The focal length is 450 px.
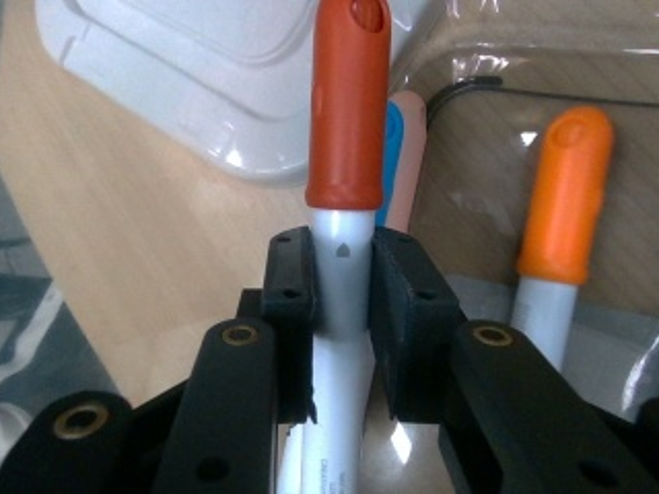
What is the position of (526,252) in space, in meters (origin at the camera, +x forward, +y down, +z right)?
(0.134, 0.001, 0.057)

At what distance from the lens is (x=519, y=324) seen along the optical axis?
0.13 metres

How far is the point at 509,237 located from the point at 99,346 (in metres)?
0.17

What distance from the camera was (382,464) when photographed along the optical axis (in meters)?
0.16

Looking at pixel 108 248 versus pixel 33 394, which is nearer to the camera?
pixel 108 248

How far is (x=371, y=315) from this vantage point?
3.90 inches

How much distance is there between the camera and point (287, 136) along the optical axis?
0.524 feet

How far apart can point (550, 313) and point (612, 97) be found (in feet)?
0.22

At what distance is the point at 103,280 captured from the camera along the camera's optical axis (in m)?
0.19

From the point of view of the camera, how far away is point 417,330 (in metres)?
0.08

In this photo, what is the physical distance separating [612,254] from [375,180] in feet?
0.28

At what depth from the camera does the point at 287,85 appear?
0.523 feet

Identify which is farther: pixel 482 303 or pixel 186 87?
pixel 186 87

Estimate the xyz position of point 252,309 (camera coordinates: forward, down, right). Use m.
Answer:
(0.089, 0.013, -0.016)

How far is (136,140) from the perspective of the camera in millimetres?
186

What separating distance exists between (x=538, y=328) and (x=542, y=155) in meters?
0.05

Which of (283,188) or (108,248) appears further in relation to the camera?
(108,248)

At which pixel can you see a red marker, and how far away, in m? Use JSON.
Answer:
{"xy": [349, 114], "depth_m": 0.094}
